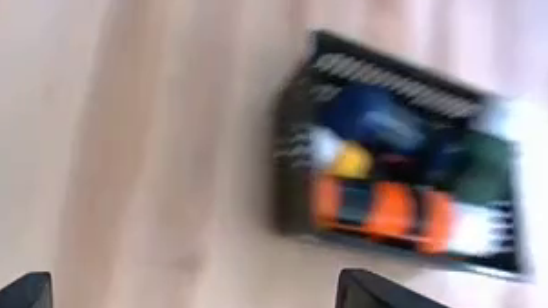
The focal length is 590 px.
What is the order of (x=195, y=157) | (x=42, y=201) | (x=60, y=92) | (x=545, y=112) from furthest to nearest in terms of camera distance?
(x=545, y=112) → (x=195, y=157) → (x=60, y=92) → (x=42, y=201)

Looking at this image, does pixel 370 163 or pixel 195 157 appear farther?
pixel 370 163

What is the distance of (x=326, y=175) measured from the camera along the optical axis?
11.98 inches

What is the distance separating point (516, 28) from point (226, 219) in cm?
33.6

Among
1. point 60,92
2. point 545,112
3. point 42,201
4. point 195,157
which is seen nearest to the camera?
point 42,201

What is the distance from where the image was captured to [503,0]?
53.7 centimetres

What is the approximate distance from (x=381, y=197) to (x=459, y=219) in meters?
0.044

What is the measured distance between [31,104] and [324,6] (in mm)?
215

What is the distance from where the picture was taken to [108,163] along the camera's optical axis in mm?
285

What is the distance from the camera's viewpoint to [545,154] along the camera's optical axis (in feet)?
1.659

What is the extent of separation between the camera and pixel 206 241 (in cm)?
30.5

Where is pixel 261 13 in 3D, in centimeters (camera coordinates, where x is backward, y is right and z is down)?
(-37.6, -1.0, -8.5)

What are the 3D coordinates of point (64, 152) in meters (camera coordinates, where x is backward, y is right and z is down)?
(-0.273, -0.100, -0.001)

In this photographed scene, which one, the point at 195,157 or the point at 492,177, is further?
the point at 492,177

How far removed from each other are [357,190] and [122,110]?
124 millimetres

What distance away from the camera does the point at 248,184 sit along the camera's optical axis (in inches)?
13.05

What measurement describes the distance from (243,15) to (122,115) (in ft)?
0.360

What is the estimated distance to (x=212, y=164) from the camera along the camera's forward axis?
32.2 centimetres

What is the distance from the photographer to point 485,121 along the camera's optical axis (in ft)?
1.219

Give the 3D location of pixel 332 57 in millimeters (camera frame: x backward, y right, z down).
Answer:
(-334, 29, -51)

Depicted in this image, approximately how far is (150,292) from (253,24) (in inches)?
6.98

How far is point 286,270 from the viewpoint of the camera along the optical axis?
1.080ft

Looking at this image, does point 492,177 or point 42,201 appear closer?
point 42,201
